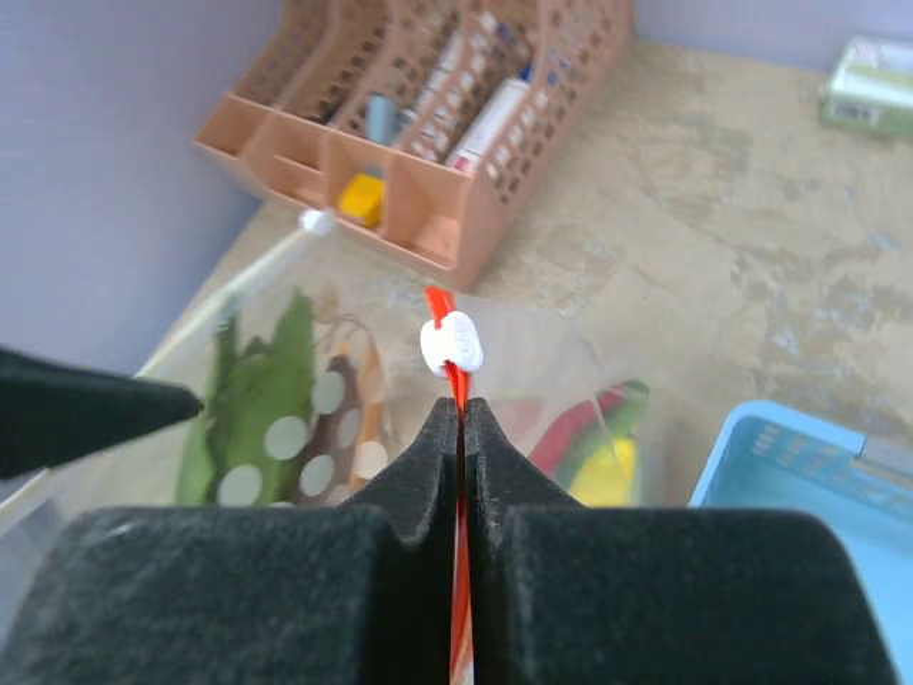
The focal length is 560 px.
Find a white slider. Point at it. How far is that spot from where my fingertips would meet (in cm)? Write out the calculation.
Where the fingertips would meet: at (461, 409), depth ~ 15.0 cm
White slider: at (454, 343), depth ~ 13.8 cm
Forward = object depth - fingertip depth = 13.8 - 15.0 = -1.2 cm
Right of the fingertips ~ -0.2 cm
Down from the fingertips ~ -1.7 cm
Total distance = sqrt(forward**2 + right**2 + down**2) = sqrt((-1.2)**2 + (-0.2)**2 + (-1.7)**2) = 2.1 cm
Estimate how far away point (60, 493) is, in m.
0.27
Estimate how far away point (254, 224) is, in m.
0.62
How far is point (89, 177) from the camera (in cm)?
52.1
